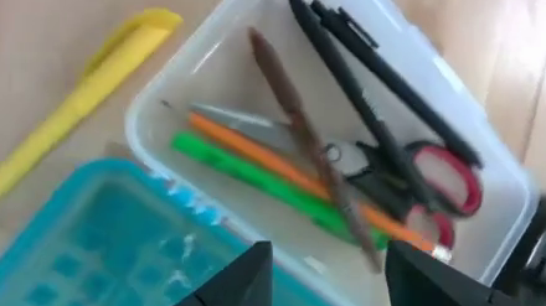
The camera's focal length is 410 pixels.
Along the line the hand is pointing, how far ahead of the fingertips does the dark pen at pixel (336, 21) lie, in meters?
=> Roughly 0.133 meters
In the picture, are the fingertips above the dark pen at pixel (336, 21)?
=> No
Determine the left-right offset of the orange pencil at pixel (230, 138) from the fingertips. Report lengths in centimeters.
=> Left 4.6 centimeters
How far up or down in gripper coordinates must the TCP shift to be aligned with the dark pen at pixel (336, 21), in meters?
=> Up 0.067 meters
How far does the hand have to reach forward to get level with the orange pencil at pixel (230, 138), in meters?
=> Roughly 0.102 meters
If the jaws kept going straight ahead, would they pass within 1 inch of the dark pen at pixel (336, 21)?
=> No
